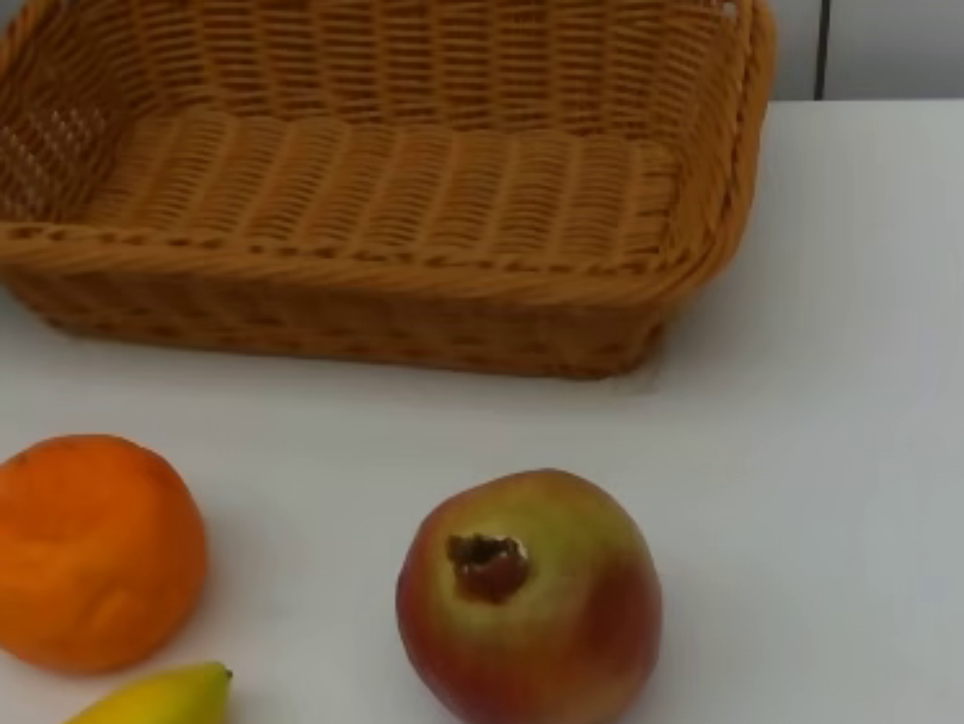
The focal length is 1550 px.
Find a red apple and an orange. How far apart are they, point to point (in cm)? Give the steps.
Red apple: pixel (525, 585), depth ~ 39.6 cm
Orange: pixel (78, 562), depth ~ 45.3 cm
Offset in the image plane ~ 13.0 cm
Depth offset = 45.3 - 39.6 = 5.7 cm
Distance = sqrt(offset in the image plane**2 + depth offset**2) = sqrt(13.0**2 + 5.7**2) = 14.2 cm
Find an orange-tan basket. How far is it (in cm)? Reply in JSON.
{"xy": [445, 166], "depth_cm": 64.7}
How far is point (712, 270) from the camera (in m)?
0.487
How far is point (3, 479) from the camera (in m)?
0.467
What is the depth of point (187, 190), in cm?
65.1
